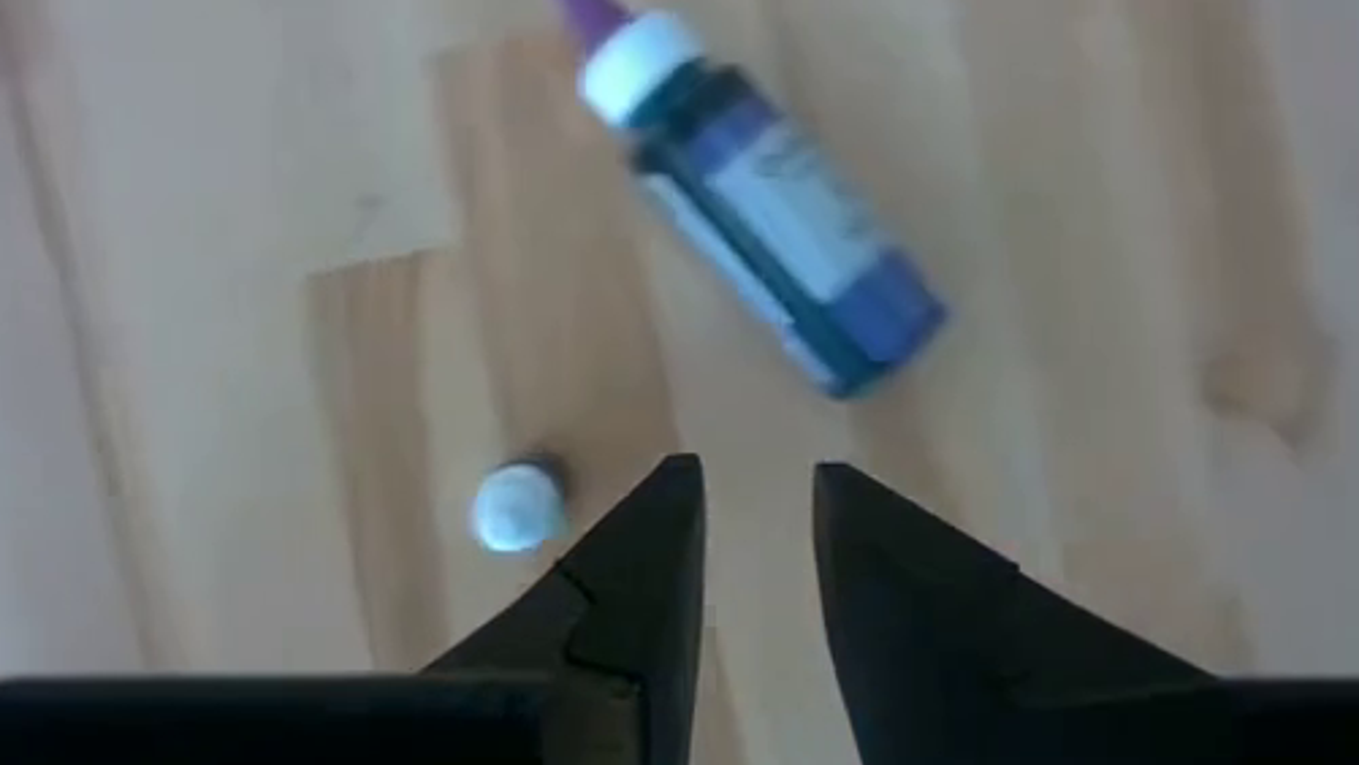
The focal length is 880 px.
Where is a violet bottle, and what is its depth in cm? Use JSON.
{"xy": [752, 188], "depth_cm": 19.0}
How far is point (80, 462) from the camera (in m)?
0.222
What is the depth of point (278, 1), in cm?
22.2
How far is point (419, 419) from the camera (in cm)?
22.3
